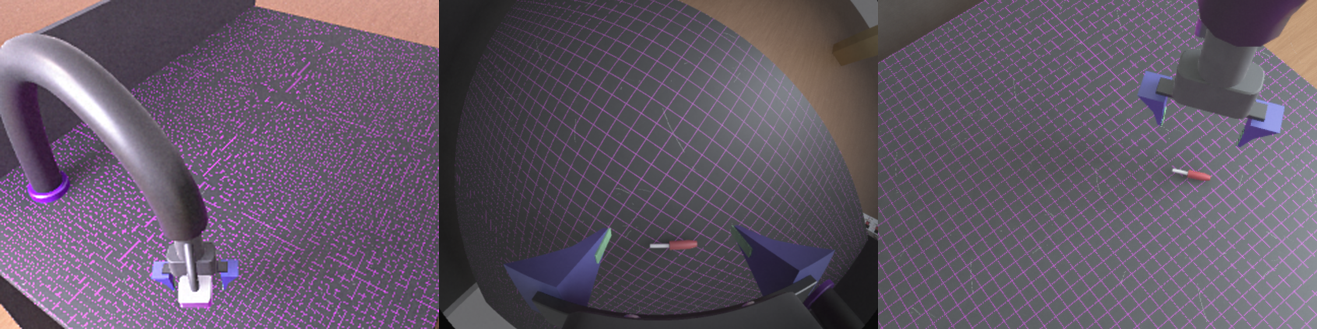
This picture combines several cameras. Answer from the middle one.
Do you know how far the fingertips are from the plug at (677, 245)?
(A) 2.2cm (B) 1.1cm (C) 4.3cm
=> (C) 4.3cm
